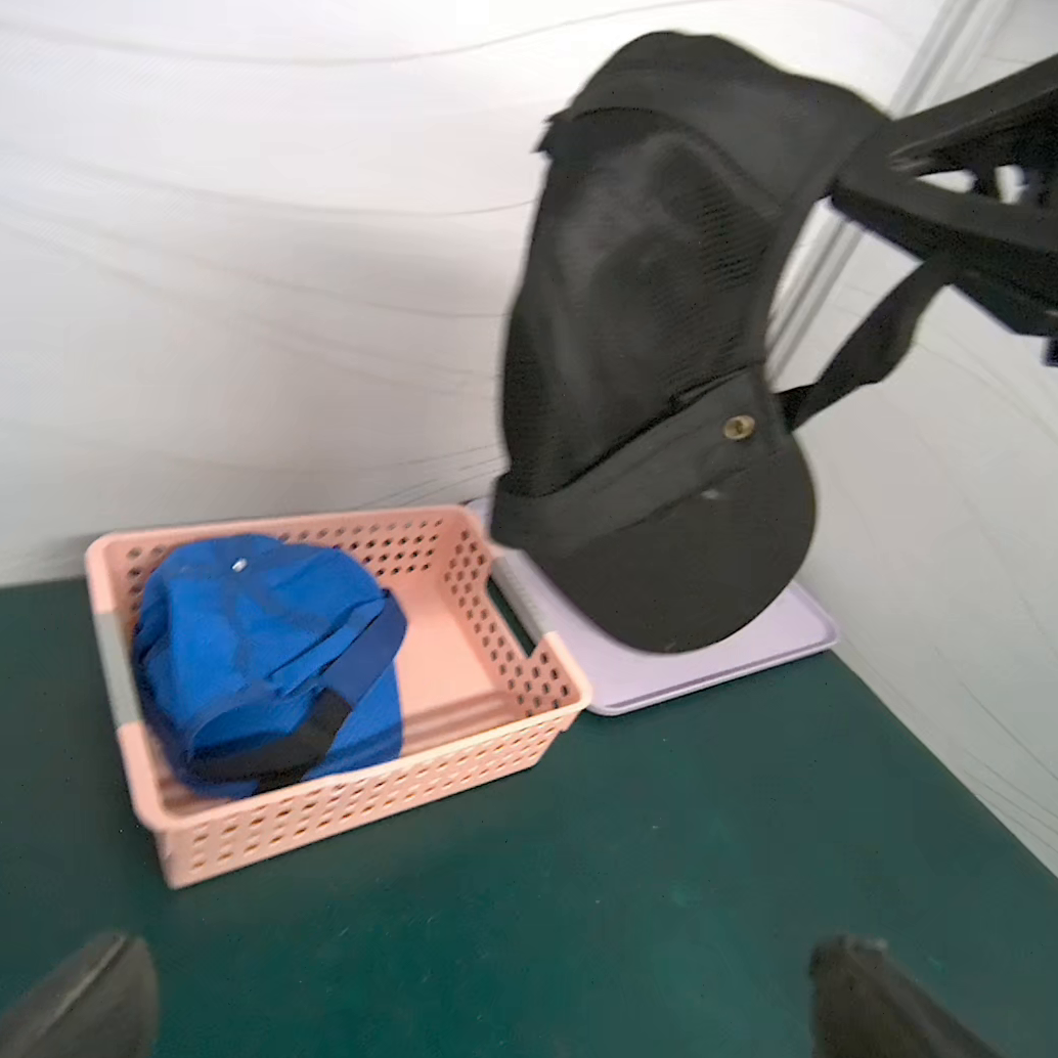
Give me the width of the pink basket, please. In cm, please. Digits only. 21.0
How much distance separates the camera from the pink basket in cm? Digits only. 54.1
